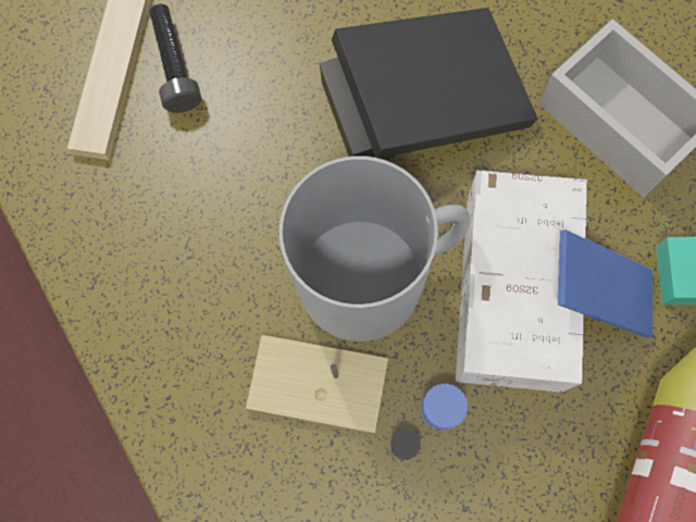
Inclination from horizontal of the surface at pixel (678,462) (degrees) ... 33
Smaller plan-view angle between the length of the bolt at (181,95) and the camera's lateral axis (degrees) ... 74
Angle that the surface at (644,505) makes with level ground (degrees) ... 55
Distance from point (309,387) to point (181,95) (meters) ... 0.234
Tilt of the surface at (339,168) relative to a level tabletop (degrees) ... 90
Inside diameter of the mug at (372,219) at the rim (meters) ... 0.088
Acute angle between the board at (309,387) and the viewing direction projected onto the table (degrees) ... 75
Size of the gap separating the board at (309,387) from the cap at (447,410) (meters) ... 0.028
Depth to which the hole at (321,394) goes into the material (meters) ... 0.004
